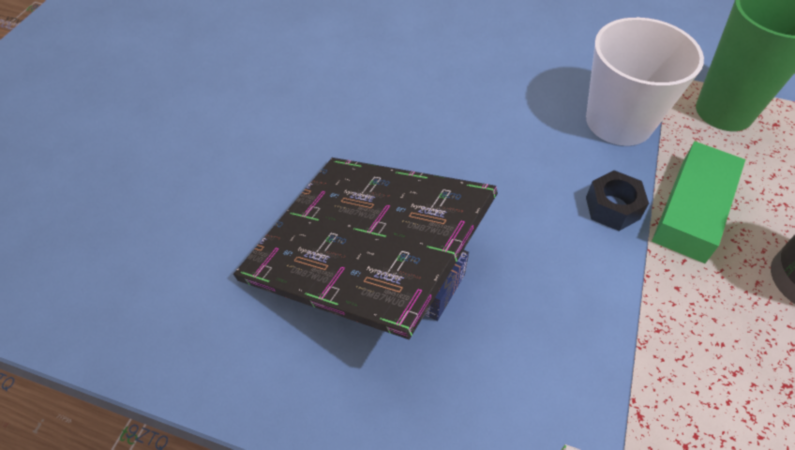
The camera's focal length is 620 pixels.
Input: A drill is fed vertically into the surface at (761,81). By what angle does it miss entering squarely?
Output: 84°.
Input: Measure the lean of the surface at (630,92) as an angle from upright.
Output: 9°.
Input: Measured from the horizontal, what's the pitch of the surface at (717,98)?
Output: 84°.
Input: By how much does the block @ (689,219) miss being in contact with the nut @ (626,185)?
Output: 1.3 cm.
